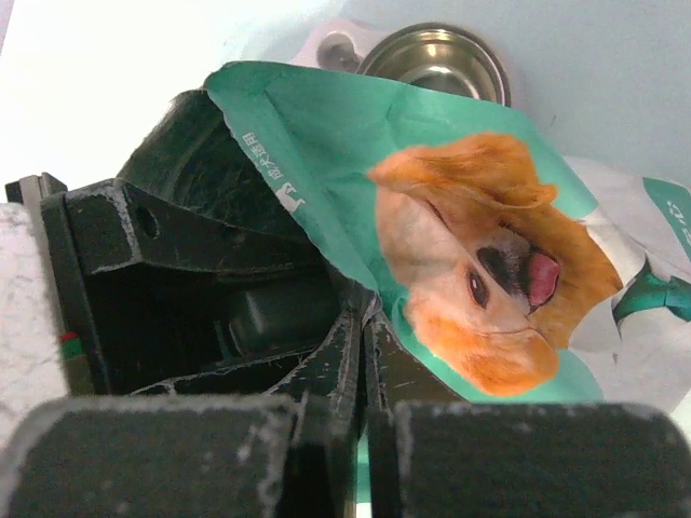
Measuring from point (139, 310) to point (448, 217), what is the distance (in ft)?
0.368

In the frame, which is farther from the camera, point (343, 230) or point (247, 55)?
point (247, 55)

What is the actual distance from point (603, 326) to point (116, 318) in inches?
7.34

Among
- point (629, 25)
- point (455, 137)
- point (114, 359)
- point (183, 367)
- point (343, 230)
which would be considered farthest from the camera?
point (629, 25)

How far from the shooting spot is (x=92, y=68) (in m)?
0.547

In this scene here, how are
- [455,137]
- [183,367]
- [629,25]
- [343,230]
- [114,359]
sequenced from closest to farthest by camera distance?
[114,359]
[183,367]
[343,230]
[455,137]
[629,25]

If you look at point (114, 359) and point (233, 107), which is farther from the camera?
point (233, 107)

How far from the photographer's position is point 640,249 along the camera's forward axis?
19.6 centimetres

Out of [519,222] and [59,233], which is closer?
[59,233]

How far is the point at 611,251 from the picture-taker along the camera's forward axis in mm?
188

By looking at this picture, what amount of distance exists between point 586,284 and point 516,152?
6.8cm

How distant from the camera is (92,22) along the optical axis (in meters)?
0.541

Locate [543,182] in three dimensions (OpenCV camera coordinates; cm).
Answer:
(7.7, -2.9, 17.6)

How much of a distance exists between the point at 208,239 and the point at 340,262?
3.8 centimetres

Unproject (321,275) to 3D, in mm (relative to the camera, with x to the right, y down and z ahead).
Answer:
(-8, 6, 163)

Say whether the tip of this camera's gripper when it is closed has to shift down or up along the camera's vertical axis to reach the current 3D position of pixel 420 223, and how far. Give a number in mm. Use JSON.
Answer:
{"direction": "up", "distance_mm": 30}

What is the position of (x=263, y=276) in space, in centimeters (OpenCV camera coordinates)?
(-2.5, 0.5, 14.4)

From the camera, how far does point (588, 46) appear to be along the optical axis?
1.223 feet

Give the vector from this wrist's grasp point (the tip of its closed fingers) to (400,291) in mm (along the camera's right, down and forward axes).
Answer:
(13, -7, 4)

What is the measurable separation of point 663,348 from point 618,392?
0.109 ft

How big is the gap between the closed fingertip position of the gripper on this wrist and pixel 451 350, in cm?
3.3

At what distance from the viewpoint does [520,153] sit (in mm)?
172

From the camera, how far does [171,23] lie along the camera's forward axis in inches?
19.92

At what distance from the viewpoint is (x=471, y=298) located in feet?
0.511

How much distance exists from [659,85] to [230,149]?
0.363m

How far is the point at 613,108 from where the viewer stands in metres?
0.371

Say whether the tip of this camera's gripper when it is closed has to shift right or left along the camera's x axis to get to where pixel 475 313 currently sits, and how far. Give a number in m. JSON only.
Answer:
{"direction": "right", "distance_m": 0.038}
